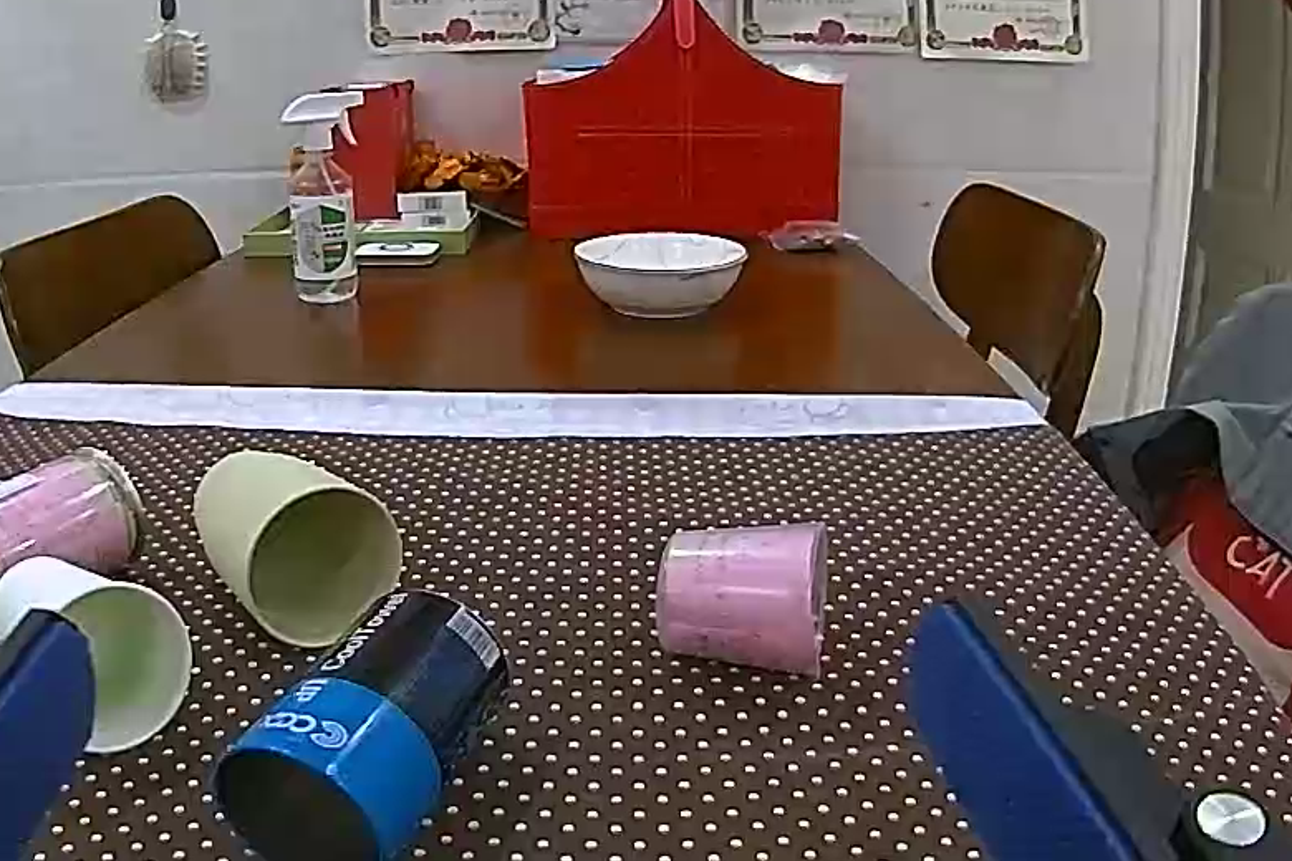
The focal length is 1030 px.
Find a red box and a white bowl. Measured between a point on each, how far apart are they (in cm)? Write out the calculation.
Red box: at (683, 154), depth ≈ 128.3 cm
White bowl: at (656, 272), depth ≈ 92.1 cm
Gap in the image plane ≈ 19.2 cm
Depth gap = 128.3 - 92.1 = 36.2 cm
Total distance = √(gap in the image plane² + depth gap²) = √(19.2² + 36.2²) = 41.0 cm
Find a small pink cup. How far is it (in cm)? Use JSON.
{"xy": [741, 595], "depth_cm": 40.3}
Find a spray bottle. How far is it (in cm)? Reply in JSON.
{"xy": [325, 222], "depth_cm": 103.6}
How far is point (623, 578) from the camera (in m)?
0.506
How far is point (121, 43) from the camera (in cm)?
152.7
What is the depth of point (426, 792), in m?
0.314
